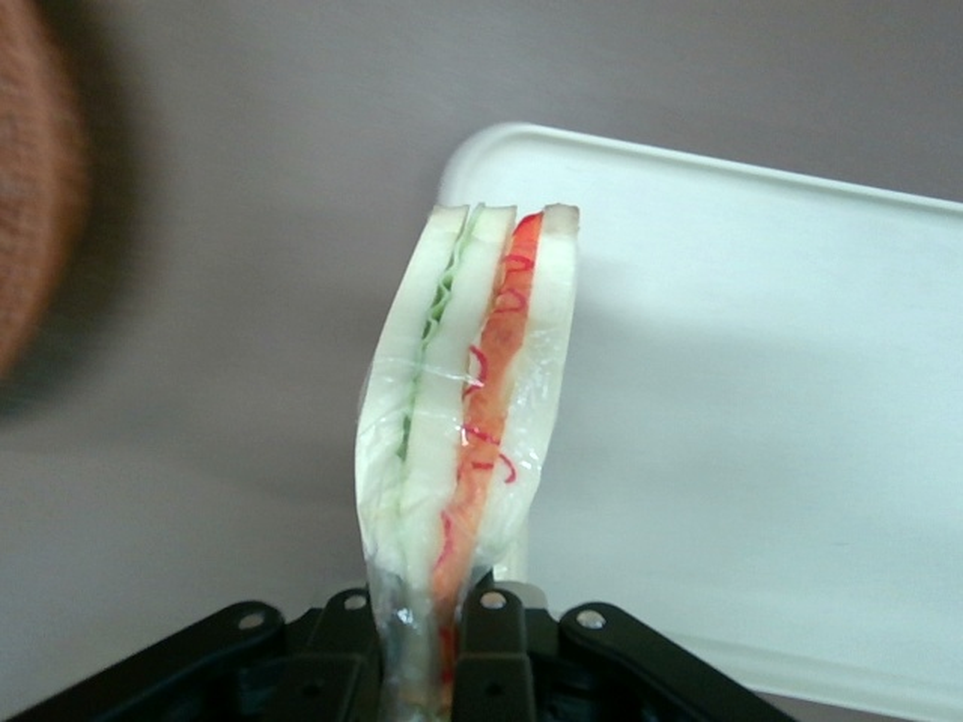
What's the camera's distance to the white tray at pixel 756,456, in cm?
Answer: 29 cm.
